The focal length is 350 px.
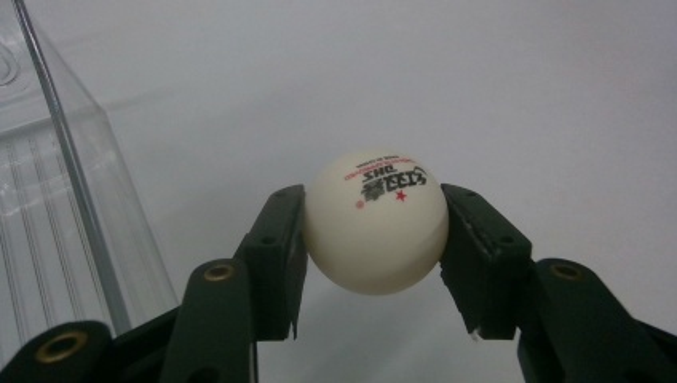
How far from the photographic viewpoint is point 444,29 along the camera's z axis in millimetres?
265

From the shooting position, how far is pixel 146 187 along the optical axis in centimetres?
17.9

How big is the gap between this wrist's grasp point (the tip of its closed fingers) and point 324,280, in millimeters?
67

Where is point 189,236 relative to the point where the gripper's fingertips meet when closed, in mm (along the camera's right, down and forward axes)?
(-83, 16, 57)

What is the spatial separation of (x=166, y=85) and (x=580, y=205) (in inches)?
10.21

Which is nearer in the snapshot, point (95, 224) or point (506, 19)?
point (95, 224)

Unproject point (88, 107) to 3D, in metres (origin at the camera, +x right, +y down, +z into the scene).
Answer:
(-0.143, -0.048, 0.197)

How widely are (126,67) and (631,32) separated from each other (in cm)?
38.9

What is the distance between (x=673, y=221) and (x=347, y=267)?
0.777 ft

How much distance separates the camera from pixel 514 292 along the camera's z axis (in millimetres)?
68

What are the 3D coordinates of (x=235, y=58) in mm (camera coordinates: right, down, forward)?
(-67, -88, 227)

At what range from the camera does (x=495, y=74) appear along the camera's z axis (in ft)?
0.812

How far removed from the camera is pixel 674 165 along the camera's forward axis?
0.226 metres

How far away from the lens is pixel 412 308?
165 millimetres

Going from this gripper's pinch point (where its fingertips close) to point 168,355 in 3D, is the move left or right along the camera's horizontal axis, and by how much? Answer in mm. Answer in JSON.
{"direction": "left", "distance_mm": 35}

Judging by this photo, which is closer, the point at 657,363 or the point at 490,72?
the point at 657,363

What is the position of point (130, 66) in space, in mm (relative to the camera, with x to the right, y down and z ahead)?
(-129, -78, 214)

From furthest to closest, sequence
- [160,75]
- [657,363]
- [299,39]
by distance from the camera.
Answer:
[299,39] > [160,75] > [657,363]

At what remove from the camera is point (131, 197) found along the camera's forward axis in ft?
0.576

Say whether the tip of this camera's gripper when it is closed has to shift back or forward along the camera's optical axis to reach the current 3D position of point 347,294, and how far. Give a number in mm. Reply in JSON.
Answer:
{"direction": "forward", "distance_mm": 52}

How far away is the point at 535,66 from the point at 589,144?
72 millimetres

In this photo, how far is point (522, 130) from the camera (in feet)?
0.740

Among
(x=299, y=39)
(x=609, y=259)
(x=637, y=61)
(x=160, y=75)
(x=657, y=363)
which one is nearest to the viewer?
(x=657, y=363)

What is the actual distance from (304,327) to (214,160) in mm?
101

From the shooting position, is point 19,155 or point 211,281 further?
point 19,155

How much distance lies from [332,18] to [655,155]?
0.790 ft

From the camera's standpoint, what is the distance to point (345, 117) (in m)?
0.214
